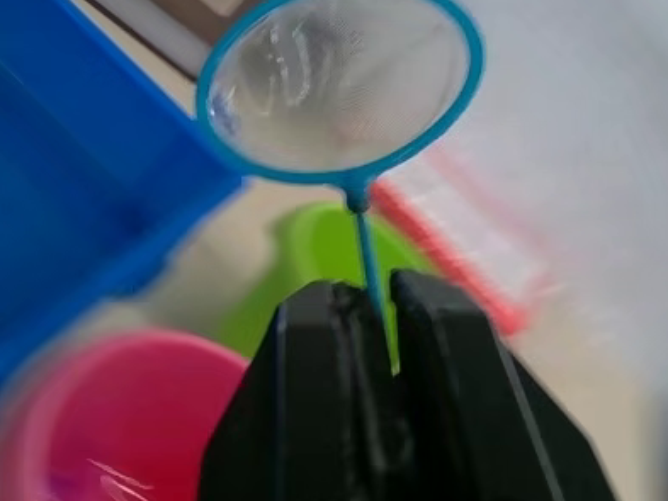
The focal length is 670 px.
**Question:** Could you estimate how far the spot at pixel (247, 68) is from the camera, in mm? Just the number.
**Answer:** 189

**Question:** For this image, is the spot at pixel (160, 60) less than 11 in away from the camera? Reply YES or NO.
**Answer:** NO

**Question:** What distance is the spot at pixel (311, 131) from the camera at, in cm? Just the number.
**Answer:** 17.8

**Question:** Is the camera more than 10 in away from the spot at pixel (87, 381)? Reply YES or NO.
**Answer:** NO

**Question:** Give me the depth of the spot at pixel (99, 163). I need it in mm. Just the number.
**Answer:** 377

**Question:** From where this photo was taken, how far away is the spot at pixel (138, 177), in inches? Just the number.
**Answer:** 14.9

